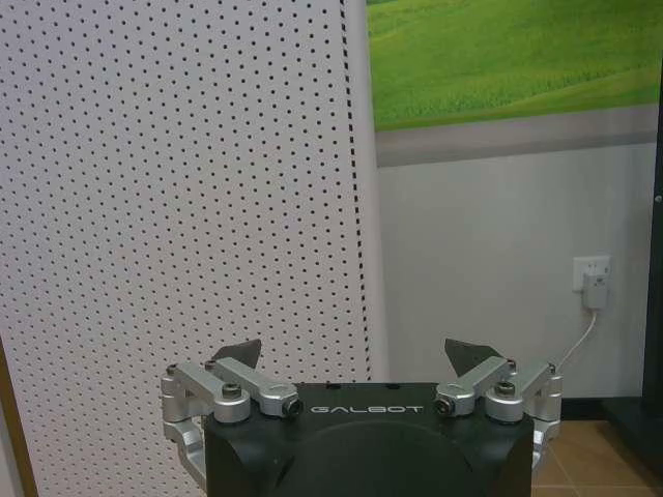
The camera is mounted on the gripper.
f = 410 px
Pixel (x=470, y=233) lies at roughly 39 inches from the camera.
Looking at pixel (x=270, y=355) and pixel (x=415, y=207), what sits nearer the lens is pixel (x=270, y=355).
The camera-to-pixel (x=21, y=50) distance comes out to 19 inches.
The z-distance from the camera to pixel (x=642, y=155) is 36 inches.
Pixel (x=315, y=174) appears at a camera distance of 19 inches.
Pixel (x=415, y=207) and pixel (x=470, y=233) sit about 6 inches from each other.
